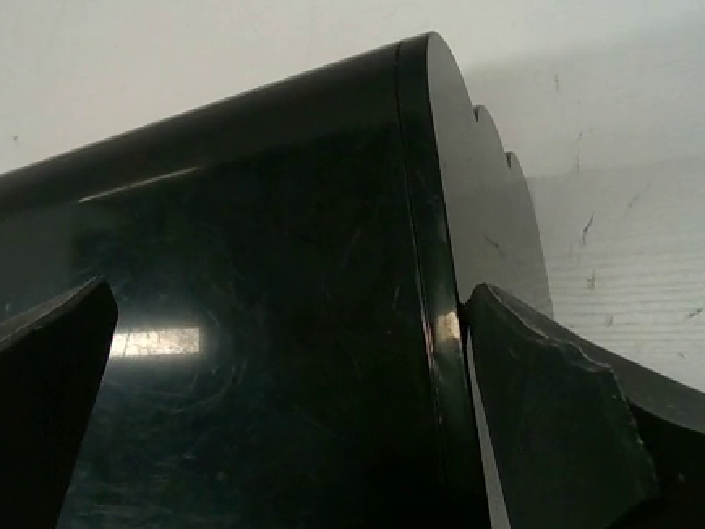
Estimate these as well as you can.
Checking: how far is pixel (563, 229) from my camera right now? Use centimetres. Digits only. 31.9
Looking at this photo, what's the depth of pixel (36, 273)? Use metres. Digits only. 0.207
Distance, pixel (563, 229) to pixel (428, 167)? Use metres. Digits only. 0.185
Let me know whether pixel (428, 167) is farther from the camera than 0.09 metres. yes
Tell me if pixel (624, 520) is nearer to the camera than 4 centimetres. no
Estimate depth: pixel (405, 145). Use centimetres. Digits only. 15.7
